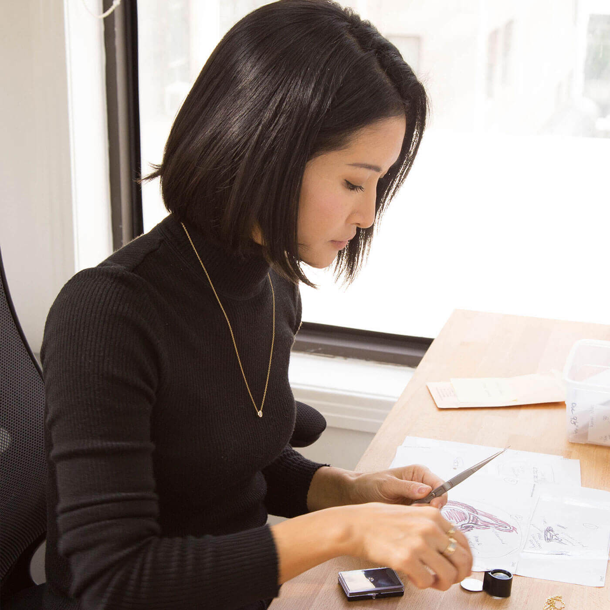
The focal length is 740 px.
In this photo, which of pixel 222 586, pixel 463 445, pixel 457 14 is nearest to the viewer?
pixel 222 586

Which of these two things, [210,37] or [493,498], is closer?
[493,498]

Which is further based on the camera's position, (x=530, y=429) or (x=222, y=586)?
(x=530, y=429)

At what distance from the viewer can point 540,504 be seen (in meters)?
1.02

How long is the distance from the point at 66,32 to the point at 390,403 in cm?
121

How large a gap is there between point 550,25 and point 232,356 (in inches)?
46.7

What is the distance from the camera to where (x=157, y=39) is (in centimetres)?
198

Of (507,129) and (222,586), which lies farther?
(507,129)

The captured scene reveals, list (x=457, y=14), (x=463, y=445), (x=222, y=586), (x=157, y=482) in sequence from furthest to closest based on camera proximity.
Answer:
(x=457, y=14)
(x=463, y=445)
(x=157, y=482)
(x=222, y=586)

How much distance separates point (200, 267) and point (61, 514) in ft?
1.20

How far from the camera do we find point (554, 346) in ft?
5.24

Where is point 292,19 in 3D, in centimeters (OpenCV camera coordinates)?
(-2, -35, 91)

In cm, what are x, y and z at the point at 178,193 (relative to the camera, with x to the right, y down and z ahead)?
(-17, -15, 97)

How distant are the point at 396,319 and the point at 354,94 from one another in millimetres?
1171

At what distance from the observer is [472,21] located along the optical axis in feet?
5.74

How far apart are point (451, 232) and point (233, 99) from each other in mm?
1121

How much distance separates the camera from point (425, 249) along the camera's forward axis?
6.38 ft

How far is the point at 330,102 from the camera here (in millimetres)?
880

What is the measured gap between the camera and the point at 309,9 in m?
0.93

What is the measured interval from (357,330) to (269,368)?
98cm

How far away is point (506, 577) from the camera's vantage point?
0.82 meters

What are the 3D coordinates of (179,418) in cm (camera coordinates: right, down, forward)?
(-16, 14, 93)

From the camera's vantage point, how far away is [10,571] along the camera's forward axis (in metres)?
1.07
